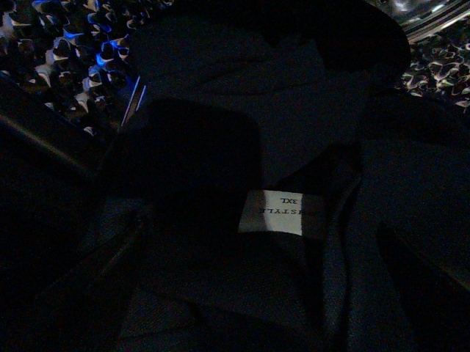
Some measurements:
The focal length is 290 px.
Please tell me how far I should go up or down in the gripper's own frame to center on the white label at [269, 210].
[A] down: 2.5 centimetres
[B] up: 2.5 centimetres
[A]

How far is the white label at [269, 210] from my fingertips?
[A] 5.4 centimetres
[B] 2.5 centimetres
[A]

